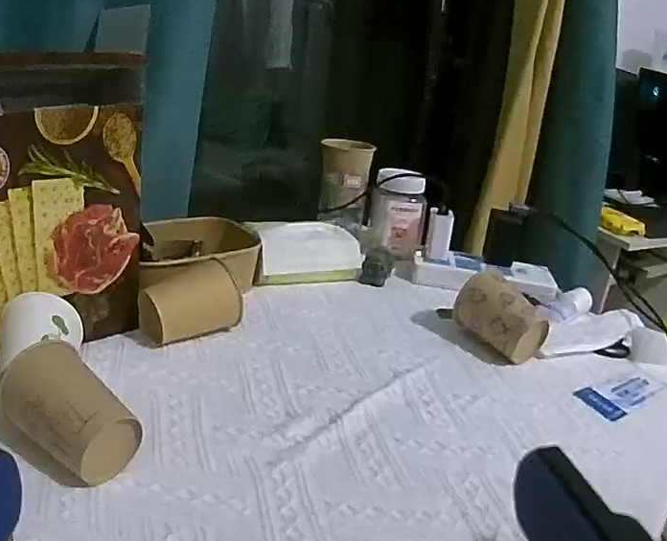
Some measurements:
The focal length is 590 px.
which is deeper the point at (613, 264) or the point at (79, 401) Answer: point at (613, 264)
hey which is further back, the point at (227, 458) or the point at (375, 111) Answer: point at (375, 111)
Give me the range from the camera to the point at (474, 113). Answer in inches. Digits only. Answer: 48.0
Depth comparison between the point at (505, 294) and the point at (103, 405): which is farther? Answer: point at (505, 294)
How far apart are the point at (474, 113) and the point at (375, 111) in real space, point to point? Answer in inches. Digits only. Answer: 9.5
